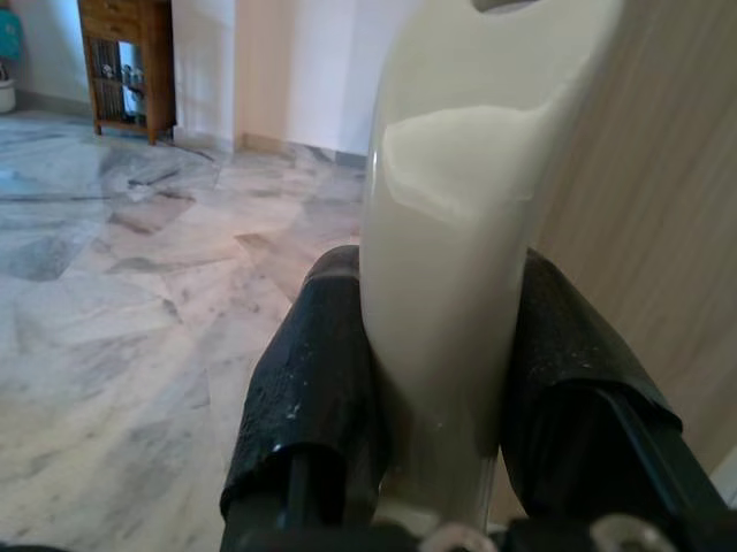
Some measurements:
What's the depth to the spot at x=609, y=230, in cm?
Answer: Roughly 58.4cm
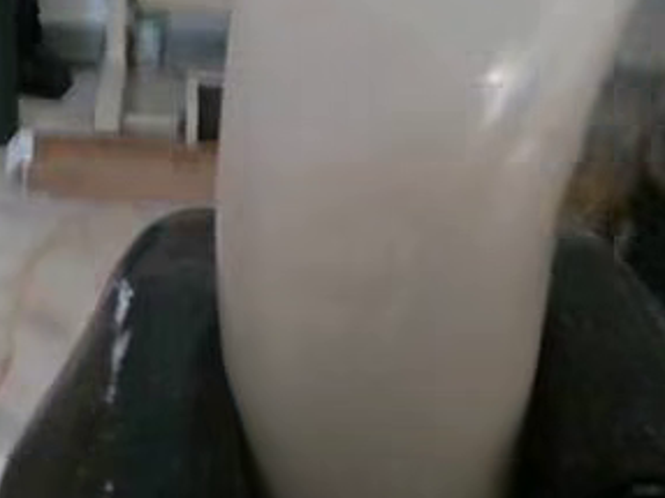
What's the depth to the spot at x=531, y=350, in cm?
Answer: Roughly 6.4cm
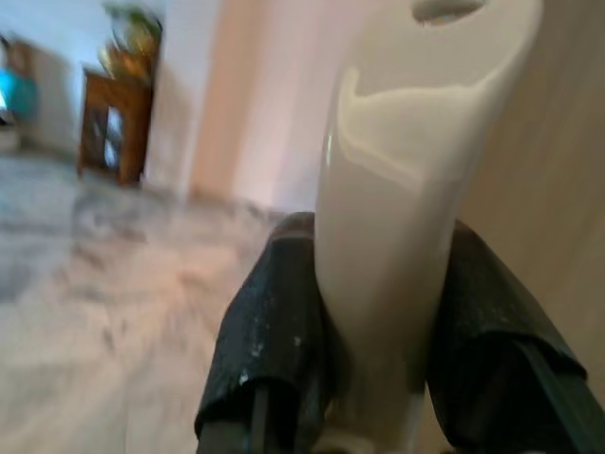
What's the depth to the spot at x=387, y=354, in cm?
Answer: Roughly 6.3cm
